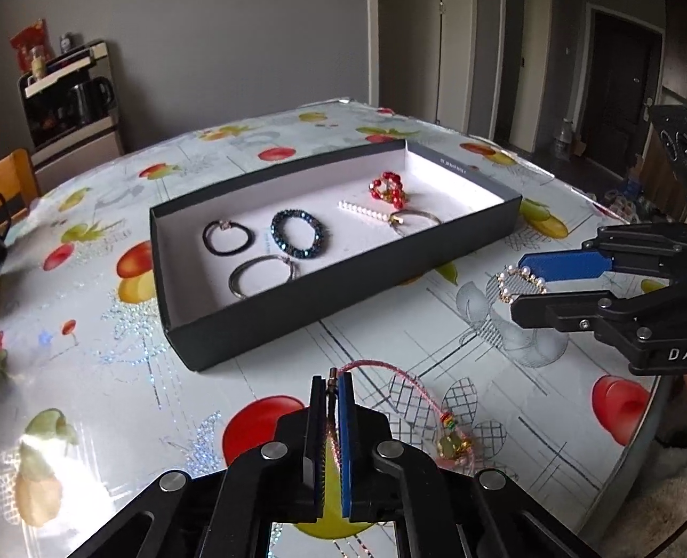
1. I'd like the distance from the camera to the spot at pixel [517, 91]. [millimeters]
2583 mm
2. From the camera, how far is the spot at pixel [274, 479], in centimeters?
6.8 cm
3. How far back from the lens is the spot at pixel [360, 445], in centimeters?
8.0 cm
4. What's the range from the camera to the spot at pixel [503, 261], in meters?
0.252 m
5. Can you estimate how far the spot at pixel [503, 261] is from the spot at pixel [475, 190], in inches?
3.5 in
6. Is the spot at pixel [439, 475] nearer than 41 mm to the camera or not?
No
